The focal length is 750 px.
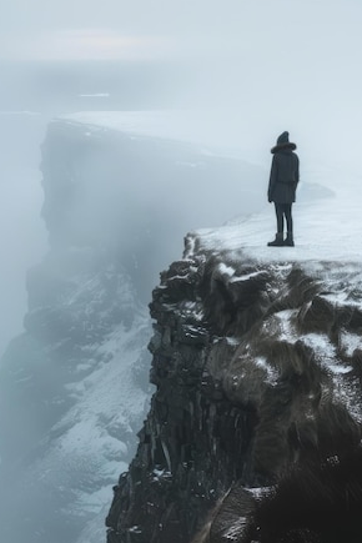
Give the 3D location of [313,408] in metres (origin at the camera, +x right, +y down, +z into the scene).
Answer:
(2.05, 2.11, 11.61)

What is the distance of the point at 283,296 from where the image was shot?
677 inches

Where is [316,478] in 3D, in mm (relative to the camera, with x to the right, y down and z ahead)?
(981, 1499, 5479)

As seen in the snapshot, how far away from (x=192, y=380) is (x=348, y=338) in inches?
337

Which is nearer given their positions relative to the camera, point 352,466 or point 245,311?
point 352,466

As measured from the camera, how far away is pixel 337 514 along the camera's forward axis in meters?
5.16

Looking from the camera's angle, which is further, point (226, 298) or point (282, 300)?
point (226, 298)

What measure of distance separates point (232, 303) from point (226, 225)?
17.5 m

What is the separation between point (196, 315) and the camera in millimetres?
21577

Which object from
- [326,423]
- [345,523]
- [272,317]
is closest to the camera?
[345,523]

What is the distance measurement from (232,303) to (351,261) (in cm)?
384

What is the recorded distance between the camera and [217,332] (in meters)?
20.3

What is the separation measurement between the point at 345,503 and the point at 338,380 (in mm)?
6721

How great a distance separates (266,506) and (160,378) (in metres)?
17.8

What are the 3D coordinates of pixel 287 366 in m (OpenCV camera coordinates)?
(2.02, 1.79, 14.21)

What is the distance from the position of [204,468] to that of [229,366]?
12.1 feet

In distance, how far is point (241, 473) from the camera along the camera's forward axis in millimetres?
16432

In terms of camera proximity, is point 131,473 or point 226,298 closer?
point 226,298

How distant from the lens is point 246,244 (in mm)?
23879

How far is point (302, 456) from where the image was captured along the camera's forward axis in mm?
6348

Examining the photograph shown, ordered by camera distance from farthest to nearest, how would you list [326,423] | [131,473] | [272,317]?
[131,473] > [272,317] > [326,423]

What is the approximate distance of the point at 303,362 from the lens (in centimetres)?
1346

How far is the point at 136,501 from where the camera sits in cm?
2403
